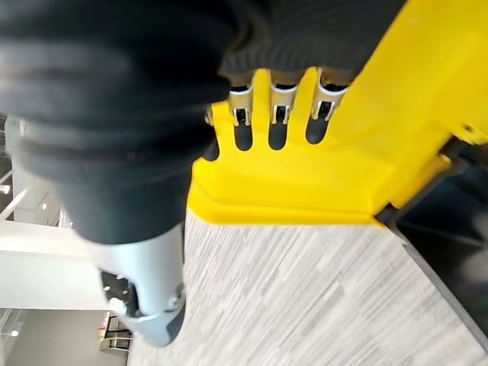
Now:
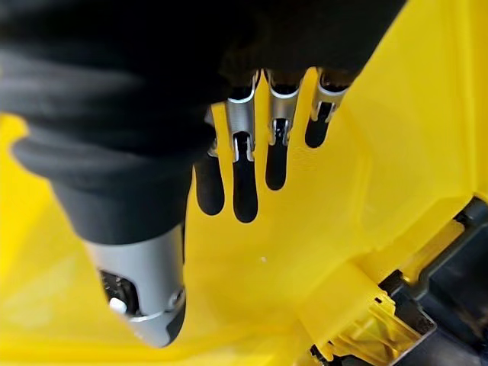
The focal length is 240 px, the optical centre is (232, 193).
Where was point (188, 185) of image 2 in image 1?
on the gripper
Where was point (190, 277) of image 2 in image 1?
hidden
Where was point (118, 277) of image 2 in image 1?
on the gripper
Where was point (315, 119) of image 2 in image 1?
on the gripper
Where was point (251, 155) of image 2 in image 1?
moved
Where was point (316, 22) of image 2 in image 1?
on the gripper
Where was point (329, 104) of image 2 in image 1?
on the gripper
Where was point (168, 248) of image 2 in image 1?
on the gripper
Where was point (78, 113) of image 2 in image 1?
on the gripper
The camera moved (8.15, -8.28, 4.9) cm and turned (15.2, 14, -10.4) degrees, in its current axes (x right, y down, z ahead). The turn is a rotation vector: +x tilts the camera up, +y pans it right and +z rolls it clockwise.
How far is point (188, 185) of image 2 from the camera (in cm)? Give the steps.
Match in image 1: it moves with the camera, so can't triangulate
Depth by eye ≈ 6.6 cm
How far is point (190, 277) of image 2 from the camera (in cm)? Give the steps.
Match in image 1: hidden, so can't triangulate
Depth by eye ≈ 18.6 cm
